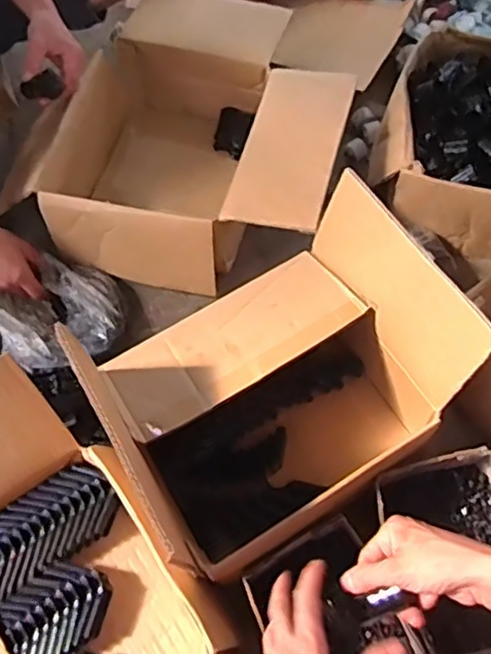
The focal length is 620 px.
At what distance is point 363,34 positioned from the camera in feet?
3.533

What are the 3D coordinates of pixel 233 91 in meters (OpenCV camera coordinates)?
(-0.020, -0.393, 1.035)

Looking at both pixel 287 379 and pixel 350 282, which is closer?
pixel 350 282

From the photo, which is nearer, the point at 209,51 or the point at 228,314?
the point at 228,314

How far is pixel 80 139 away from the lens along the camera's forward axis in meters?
0.967

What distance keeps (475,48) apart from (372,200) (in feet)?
1.493

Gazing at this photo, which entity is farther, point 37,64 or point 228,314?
point 37,64

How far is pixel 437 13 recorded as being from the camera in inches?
43.24

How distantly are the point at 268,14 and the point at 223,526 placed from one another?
2.577 feet

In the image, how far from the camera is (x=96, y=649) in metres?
0.664

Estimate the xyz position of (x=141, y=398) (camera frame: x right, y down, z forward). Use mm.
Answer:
(-117, 81, 703)

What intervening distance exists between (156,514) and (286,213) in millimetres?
438

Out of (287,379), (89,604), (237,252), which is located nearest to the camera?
(89,604)

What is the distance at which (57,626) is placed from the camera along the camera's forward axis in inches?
25.96

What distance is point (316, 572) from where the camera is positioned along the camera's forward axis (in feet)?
1.841

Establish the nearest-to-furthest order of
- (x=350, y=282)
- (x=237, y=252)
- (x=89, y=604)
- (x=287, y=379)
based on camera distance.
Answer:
(x=89, y=604)
(x=350, y=282)
(x=287, y=379)
(x=237, y=252)

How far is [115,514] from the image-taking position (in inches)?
28.45

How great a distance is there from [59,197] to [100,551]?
1.564 ft

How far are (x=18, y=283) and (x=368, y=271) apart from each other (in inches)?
20.12

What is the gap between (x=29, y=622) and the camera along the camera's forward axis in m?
0.657

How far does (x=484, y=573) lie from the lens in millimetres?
493

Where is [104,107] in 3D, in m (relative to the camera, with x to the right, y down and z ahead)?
(-0.230, -0.359, 1.021)

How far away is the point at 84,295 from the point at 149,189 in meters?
0.244
